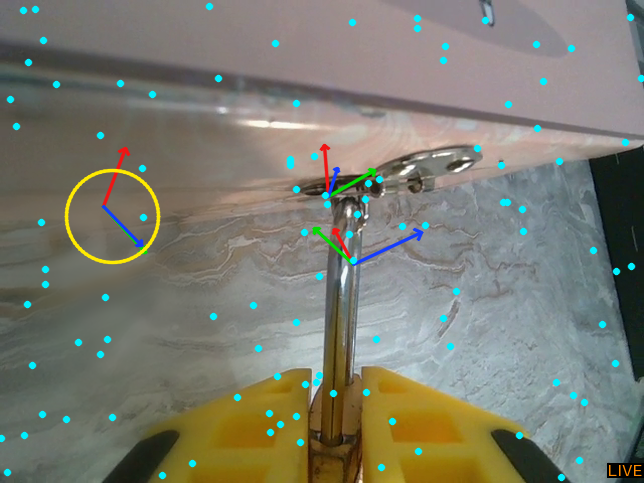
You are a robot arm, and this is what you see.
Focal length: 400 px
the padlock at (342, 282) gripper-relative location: 0.1 inches to the right, 1.3 inches up, 0.3 inches back
